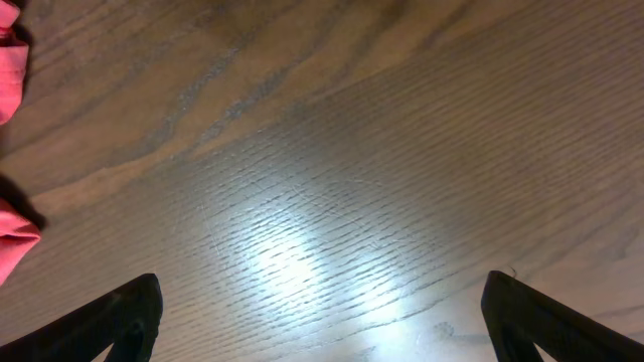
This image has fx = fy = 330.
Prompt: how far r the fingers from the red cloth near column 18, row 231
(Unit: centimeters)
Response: 22.1 cm

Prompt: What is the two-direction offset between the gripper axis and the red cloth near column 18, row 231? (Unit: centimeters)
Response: left by 19.2 cm, then down by 4.5 cm

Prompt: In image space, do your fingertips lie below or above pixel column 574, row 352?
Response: above

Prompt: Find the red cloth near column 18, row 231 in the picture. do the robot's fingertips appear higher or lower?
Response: lower

